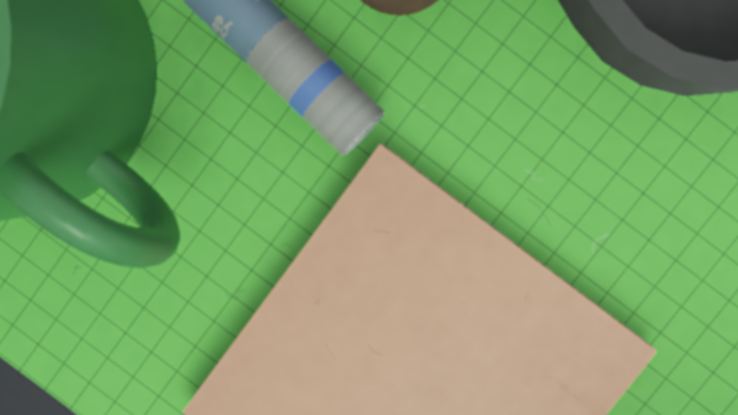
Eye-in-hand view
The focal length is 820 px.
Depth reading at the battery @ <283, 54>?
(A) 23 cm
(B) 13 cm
A

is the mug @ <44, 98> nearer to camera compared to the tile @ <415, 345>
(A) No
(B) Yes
B

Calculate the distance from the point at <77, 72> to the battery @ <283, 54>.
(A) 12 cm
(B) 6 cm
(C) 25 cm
B

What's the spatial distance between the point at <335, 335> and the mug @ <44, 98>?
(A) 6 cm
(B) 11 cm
B

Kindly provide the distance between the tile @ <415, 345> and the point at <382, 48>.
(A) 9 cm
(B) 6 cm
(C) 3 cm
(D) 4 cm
A

